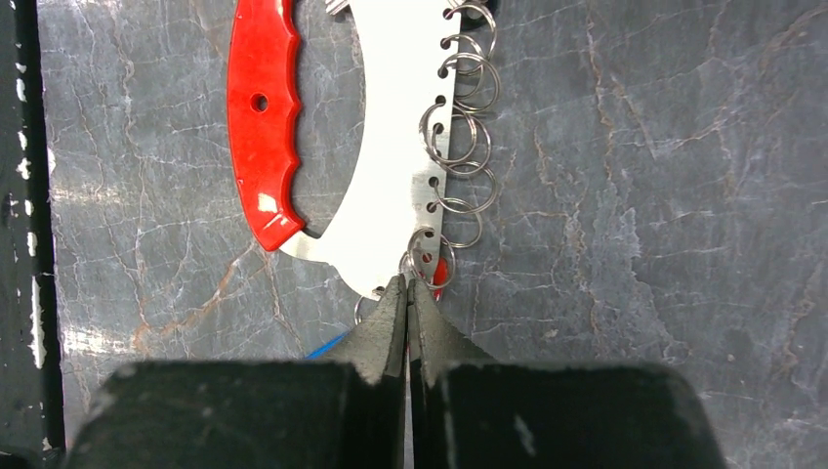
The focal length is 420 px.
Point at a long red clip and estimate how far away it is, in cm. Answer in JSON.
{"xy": [262, 127], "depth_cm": 16.6}
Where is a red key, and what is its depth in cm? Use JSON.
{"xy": [442, 276], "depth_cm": 17.5}
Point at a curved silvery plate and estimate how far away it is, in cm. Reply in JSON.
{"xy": [391, 147], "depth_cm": 16.5}
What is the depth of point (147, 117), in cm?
17.4
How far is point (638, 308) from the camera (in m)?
0.172
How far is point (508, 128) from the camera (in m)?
0.163
